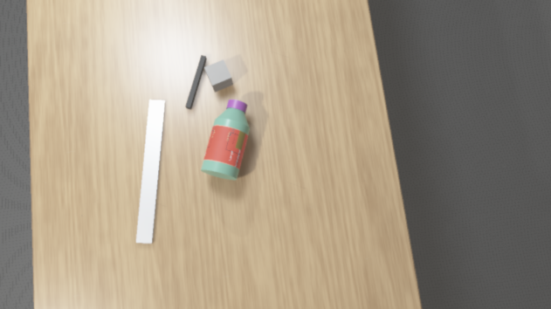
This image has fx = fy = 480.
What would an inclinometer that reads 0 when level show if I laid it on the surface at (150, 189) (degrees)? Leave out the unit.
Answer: 0
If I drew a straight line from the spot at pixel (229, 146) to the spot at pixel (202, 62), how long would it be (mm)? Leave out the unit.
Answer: 159
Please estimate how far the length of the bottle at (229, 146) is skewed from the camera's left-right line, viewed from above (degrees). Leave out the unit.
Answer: 76
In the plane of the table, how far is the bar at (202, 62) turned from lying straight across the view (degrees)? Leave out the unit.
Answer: 76
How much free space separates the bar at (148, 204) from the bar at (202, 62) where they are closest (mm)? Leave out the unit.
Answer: 34
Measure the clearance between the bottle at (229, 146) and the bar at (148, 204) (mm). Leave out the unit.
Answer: 70
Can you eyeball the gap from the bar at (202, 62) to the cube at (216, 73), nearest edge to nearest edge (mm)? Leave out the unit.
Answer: 8
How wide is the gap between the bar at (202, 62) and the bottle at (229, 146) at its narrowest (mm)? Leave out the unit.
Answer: 49
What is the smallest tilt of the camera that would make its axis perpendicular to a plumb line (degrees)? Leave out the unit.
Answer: 78
